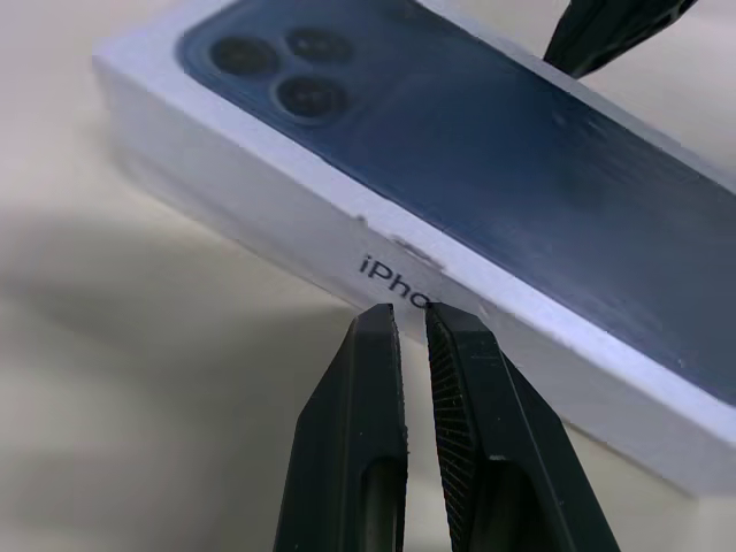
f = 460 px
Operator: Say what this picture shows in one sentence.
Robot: A white iPhone box with a dark blue phone pictured on its top lies on a pale surface, with dark gripper jaws in front of it.
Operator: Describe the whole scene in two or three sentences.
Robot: A white iPhone box lies diagonally on a pale, plain surface, with a picture of a dark blue phone and its three camera lenses on top. Two dark gripper jaws reach up from the bottom edge and cover part of the lettering on the box's side. Another dark, pointed object comes in at the top right, and the image is somewhat blurry.
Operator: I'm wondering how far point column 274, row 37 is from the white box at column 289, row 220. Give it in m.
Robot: I'd say 0.042 m.
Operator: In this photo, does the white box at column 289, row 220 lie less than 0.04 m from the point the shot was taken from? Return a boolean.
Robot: false
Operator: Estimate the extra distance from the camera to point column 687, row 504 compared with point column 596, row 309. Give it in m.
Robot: Point column 687, row 504 is farther by 0.023 m.
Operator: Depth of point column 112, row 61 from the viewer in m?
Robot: It's roughly 0.091 m from the lens.
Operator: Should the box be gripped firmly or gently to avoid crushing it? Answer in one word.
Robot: Gently
